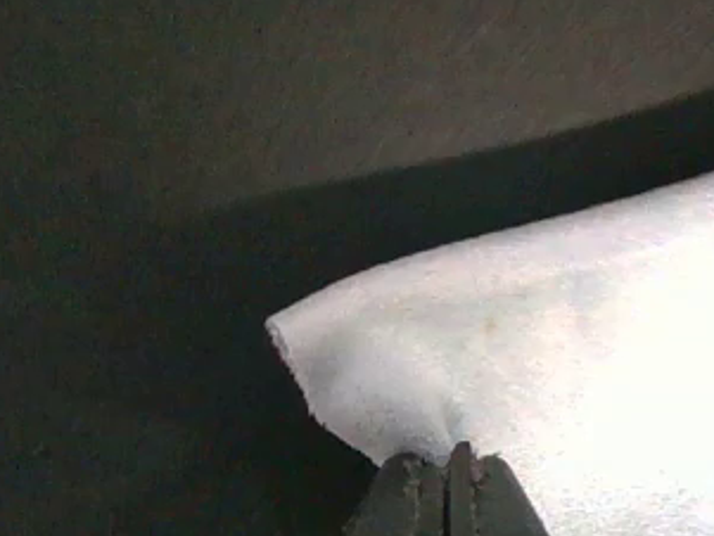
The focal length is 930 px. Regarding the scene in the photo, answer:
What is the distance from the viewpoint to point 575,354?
4.27 inches

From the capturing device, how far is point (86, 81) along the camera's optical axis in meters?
0.093

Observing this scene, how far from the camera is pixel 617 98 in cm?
10.5

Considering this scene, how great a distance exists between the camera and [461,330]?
0.343ft

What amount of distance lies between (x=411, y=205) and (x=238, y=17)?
0.027 meters

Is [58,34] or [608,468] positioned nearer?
[58,34]

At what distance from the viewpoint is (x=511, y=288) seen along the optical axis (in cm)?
10.5

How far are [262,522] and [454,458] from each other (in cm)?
2.7

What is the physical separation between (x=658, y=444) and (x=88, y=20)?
0.081 m

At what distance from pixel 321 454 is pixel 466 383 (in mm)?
18

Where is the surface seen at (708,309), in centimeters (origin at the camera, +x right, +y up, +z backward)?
(4.2, -0.5, -11.0)

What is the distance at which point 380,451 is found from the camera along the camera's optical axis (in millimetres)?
106

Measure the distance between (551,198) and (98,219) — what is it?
0.050 meters

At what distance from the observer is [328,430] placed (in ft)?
0.351

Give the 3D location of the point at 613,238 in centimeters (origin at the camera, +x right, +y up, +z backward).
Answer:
(3.0, 0.3, -10.6)

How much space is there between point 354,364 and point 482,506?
2.7cm

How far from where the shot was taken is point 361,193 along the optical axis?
0.101 metres

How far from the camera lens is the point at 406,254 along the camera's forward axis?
0.104 m

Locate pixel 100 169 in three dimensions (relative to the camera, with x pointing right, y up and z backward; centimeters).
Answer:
(-2.5, 1.0, -9.5)
